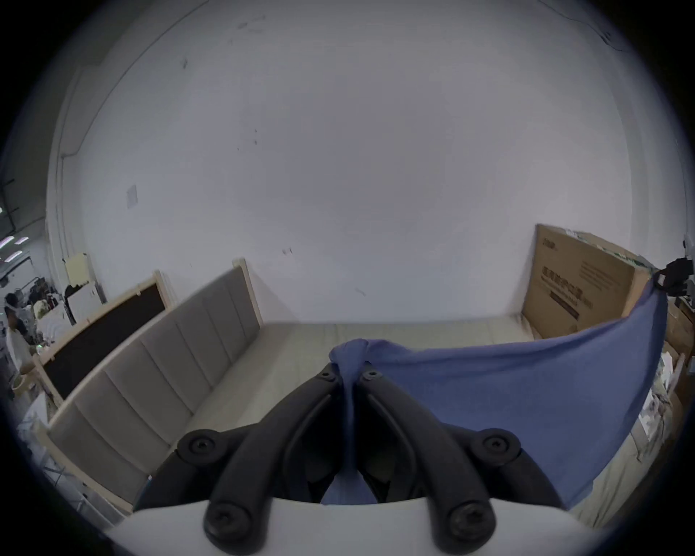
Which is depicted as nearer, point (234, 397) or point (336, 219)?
point (234, 397)

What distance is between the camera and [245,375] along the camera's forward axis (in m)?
0.743

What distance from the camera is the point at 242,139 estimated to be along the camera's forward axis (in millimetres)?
762

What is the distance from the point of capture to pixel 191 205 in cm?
91.3

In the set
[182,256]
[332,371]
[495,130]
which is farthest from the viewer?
[182,256]

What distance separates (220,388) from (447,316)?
3.646ft

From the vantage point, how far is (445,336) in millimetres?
869

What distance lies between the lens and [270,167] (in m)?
0.808

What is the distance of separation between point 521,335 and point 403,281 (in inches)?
26.36

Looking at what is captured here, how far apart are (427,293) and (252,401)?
887 mm

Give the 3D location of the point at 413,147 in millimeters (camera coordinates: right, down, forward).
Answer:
(273, -543, 714)

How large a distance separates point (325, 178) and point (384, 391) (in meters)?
0.880

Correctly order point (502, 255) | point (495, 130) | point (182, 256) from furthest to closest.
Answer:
point (182, 256) → point (502, 255) → point (495, 130)

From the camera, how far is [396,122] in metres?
0.681

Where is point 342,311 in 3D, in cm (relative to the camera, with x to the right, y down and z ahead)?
(-2.5, 16.5, 103.7)

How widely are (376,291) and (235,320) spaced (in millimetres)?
695

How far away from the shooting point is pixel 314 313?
1061mm

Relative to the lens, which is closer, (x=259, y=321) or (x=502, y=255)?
(x=502, y=255)

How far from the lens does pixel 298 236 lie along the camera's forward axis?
92.0cm

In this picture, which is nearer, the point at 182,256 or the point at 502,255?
the point at 502,255

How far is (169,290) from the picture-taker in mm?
1162

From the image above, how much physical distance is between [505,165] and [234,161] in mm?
1287

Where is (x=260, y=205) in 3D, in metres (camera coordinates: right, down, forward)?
(-0.416, -0.351, 0.881)
